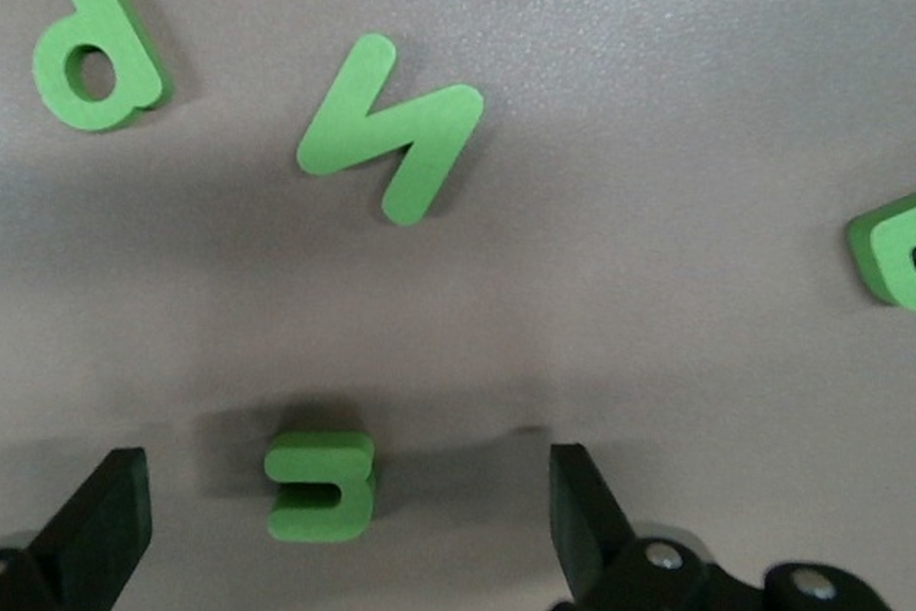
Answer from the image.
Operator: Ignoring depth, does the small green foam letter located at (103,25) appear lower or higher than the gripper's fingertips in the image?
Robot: Higher.
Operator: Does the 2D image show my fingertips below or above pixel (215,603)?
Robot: Above.
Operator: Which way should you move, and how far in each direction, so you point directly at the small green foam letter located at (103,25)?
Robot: 4.8 centimetres left and 9.9 centimetres up.
